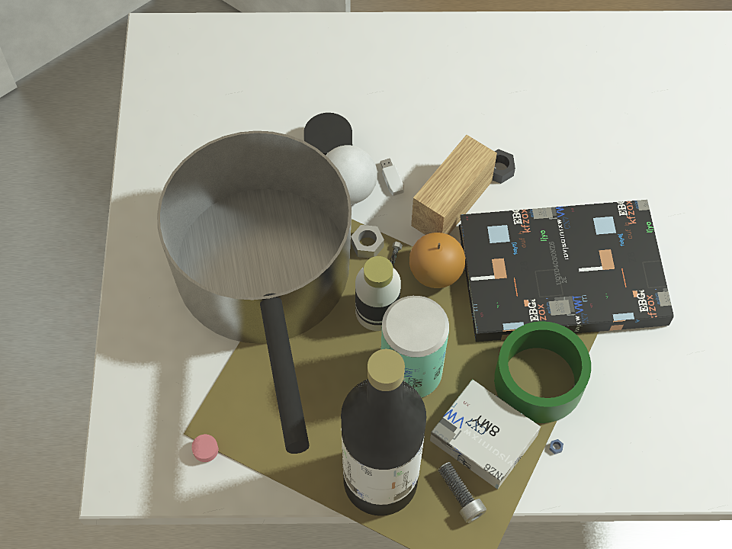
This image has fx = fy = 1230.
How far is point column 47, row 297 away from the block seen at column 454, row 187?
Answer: 1.11 m
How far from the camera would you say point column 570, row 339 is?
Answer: 1.28 m
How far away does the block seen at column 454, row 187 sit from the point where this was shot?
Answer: 1.34 m
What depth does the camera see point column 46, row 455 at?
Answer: 2.09 m
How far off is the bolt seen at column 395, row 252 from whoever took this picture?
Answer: 1.37 m
